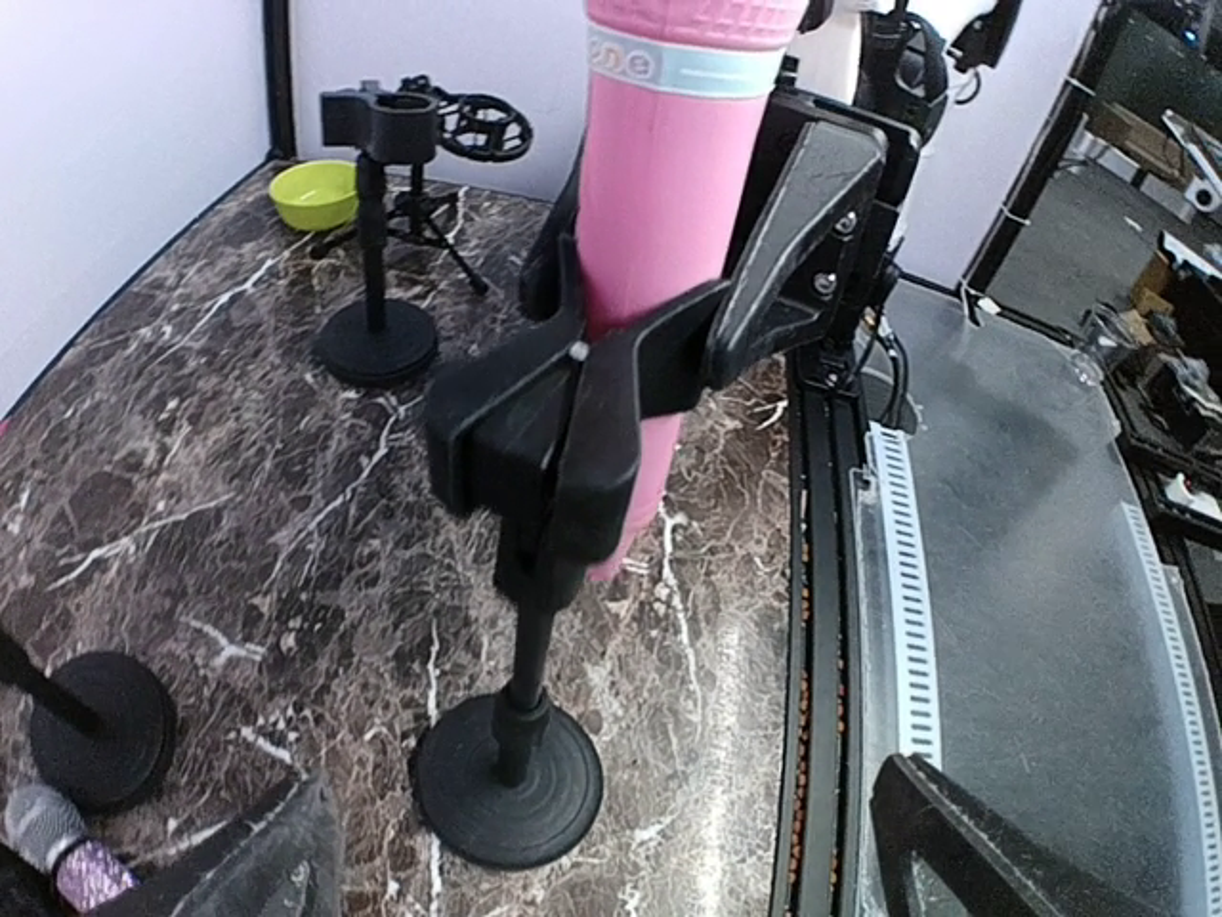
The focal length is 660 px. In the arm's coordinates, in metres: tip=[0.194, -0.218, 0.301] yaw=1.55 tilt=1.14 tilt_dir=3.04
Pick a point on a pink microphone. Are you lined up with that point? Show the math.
Pink microphone: at (680, 67)
Where the gripper would land if lowered straight down: (520, 896)
Offset right in the picture ≈ 0.000 m
Offset up in the picture ≈ 0.095 m
Picture right, in the arm's axes = (cos(yaw), sin(yaw)) = (cos(1.55), sin(1.55)) = (0.021, 1.000)
Picture up, in the arm's axes = (-sin(yaw), cos(yaw)) = (-1.000, 0.021)
Move = offset right · picture right + offset up · picture up = 0.000 · (0.021, 1.000) + 0.095 · (-1.000, 0.021) = (-0.095, 0.002) m
Target = tip + move = (0.194, -0.218) + (-0.095, 0.002) = (0.099, -0.216) m
Distance to move = √((-0.095)² + 0.002²) = 0.095 m
Lined up (within 0.02 m)? 0.095 ≥ 0.02, so no
